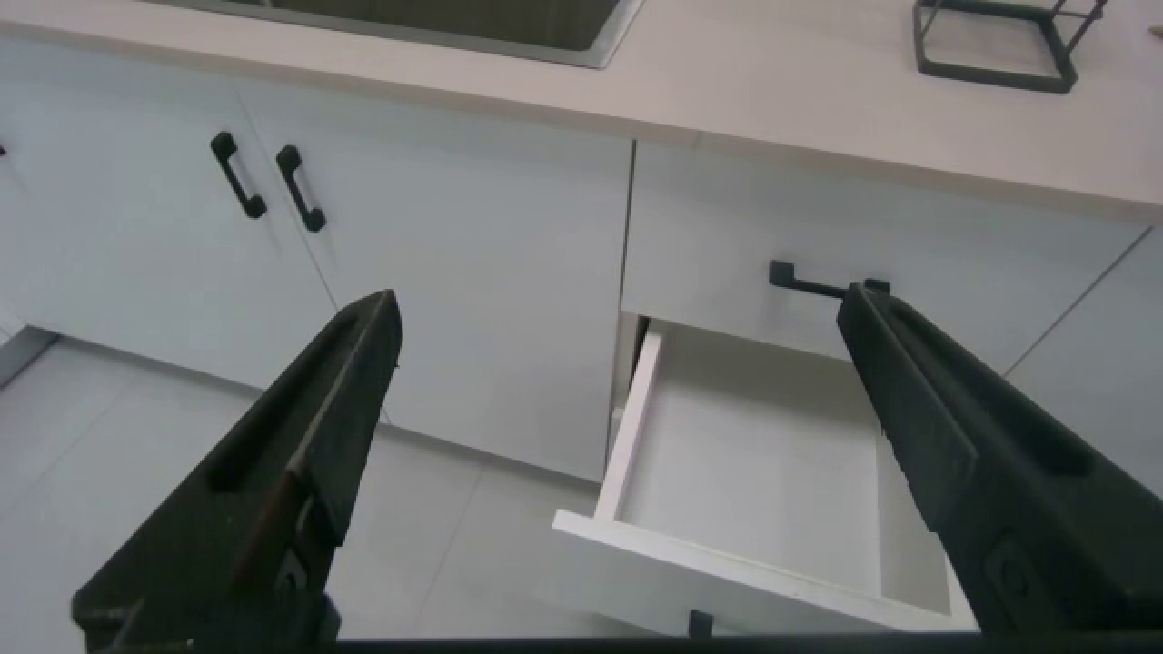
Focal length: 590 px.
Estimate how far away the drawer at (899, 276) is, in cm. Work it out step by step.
Actual size ≈ 35.9 cm
Endpoints: (629, 231), (1068, 305)
Size in the image = √((1068 - 629)² + (305 - 231)²) = 445 px
Depth = focal length · actual size / size in the image = 590 · 35.9 / 445 = 47.6 cm
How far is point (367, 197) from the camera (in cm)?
58.9
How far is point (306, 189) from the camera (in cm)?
60.7
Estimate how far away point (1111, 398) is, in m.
0.526
